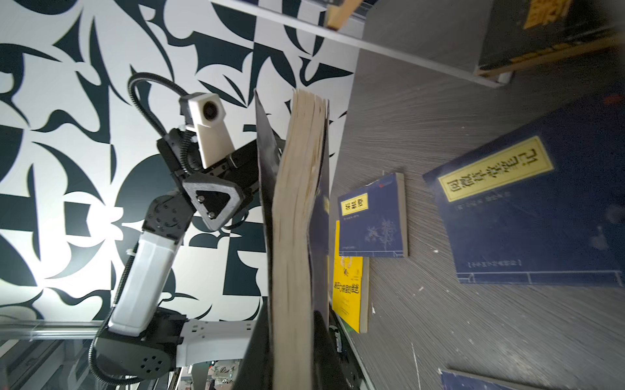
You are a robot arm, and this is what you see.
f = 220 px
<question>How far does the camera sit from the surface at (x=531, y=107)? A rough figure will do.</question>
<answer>About 21 cm.</answer>
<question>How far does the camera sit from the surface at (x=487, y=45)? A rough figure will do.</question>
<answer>About 21 cm.</answer>
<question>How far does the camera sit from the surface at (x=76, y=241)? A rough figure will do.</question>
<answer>About 63 cm.</answer>
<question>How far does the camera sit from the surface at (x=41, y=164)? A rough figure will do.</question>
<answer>About 57 cm.</answer>
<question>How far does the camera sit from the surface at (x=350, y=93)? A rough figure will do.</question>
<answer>About 69 cm.</answer>
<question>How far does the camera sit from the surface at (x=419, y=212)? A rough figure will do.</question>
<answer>About 33 cm.</answer>
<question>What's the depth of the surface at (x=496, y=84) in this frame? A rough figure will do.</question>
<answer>About 24 cm.</answer>
